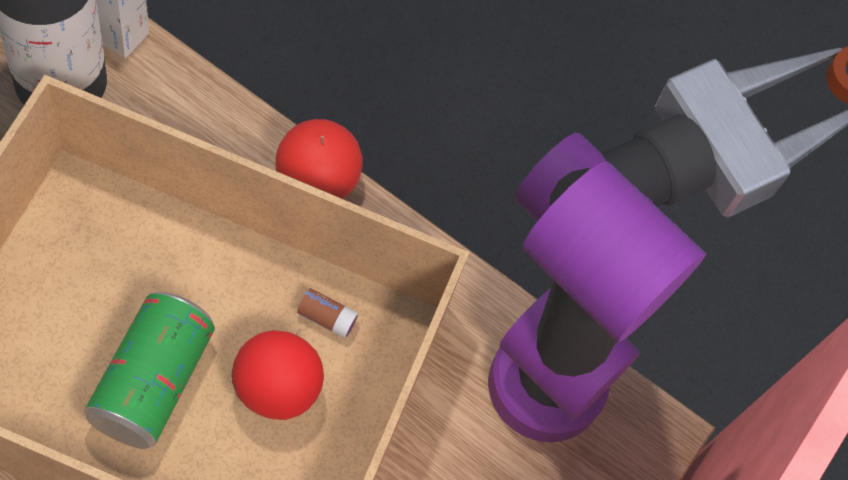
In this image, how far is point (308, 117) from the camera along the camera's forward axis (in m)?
2.33

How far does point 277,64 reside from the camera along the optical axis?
7.791 ft

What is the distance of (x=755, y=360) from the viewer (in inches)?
88.45

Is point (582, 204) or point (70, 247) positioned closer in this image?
point (582, 204)

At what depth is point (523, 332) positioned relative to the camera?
1.09 metres

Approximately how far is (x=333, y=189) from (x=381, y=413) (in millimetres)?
209

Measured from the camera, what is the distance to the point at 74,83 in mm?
1212

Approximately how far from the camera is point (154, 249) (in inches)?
47.56

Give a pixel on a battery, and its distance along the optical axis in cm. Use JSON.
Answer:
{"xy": [327, 313], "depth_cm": 117.7}

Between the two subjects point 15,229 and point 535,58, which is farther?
point 535,58

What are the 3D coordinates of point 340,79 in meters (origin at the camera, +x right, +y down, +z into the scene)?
(-0.152, -0.291, 2.379)

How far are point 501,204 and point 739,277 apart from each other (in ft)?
1.44

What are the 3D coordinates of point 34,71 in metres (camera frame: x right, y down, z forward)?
(-0.352, -0.152, 1.184)

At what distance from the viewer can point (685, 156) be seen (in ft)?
3.71

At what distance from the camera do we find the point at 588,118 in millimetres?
2416

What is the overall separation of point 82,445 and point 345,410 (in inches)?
8.98

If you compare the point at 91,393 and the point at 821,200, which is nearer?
the point at 91,393

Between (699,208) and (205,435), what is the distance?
56.03 inches
